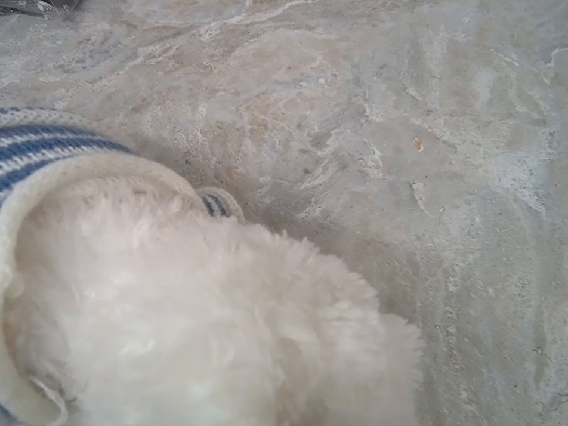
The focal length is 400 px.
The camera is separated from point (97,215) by 115mm.
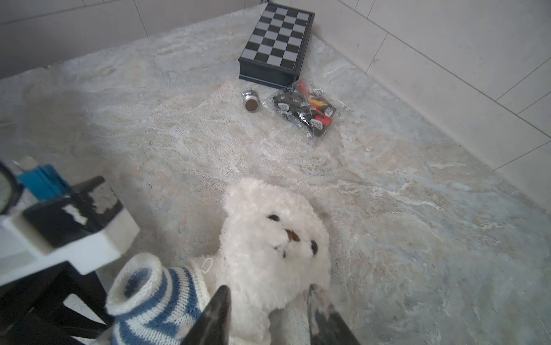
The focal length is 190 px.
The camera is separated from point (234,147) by 340mm.
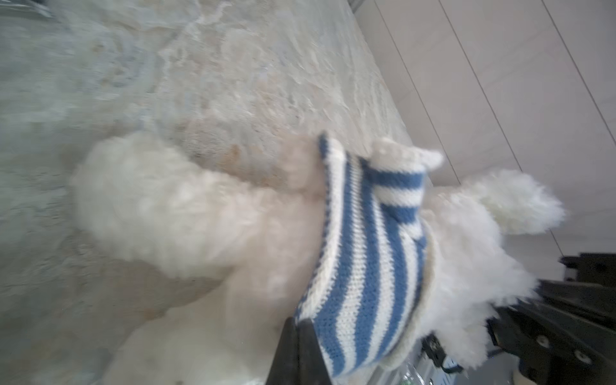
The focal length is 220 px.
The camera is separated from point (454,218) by 141mm.
